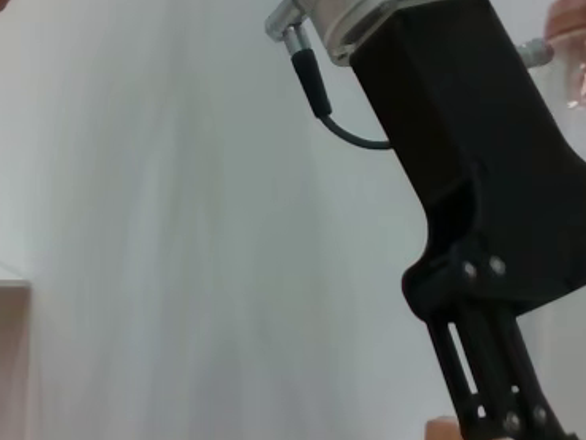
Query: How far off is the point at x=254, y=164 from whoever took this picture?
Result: 112.6 cm.
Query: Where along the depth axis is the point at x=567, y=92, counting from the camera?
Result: 38.0 cm.
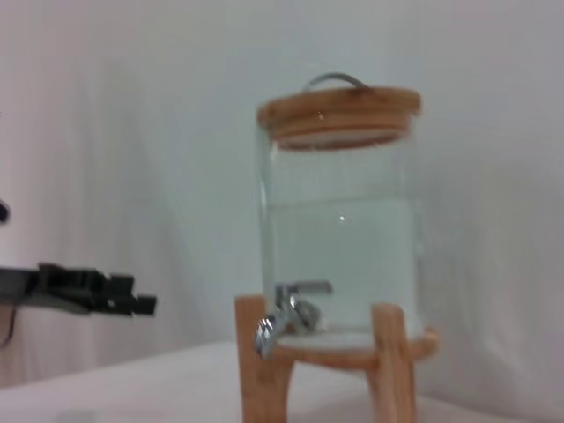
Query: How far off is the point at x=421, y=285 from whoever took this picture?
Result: 47.5 cm.
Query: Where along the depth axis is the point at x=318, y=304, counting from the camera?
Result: 45.0 cm.
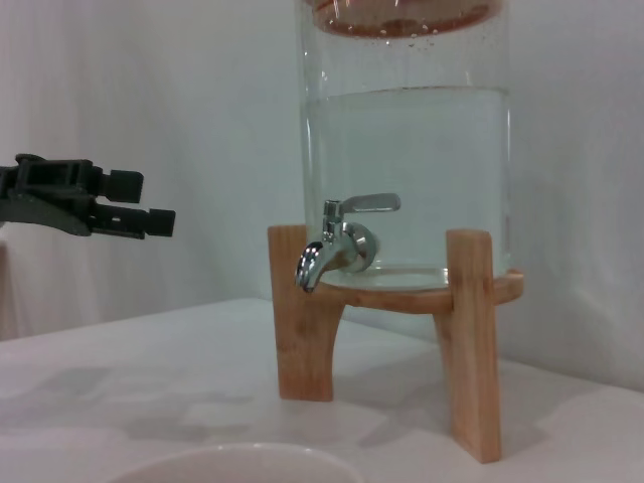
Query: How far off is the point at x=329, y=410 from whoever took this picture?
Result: 49.0 cm.
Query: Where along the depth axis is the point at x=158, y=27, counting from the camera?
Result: 102.7 cm.
